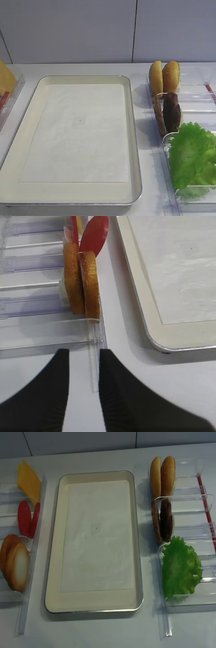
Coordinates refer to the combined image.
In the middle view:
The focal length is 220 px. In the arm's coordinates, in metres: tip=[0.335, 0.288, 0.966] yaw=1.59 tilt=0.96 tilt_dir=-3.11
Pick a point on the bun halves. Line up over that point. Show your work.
Bun halves: at (83, 278)
Where the gripper would land: (87, 415)
Offset right in the picture ≈ -0.001 m
Offset up in the picture ≈ 0.133 m
Picture right, in the arm's axes = (cos(yaw), sin(yaw)) = (cos(1.59), sin(1.59)) = (-0.019, 1.000)
Picture up, in the arm's axes = (-sin(yaw), cos(yaw)) = (-1.000, -0.019)
Move = offset right × picture right + offset up × picture up = -0.001 × (-0.019, 1.000) + 0.133 × (-1.000, -0.019) = (-0.133, -0.004) m
Target = tip + move = (0.335, 0.288) + (-0.133, -0.004) = (0.202, 0.284) m
Length of the move = √((-0.133)² + (-0.004)²) = 0.133 m
Lined up before the move (within 0.02 m)? 0.133 ≥ 0.02, so no
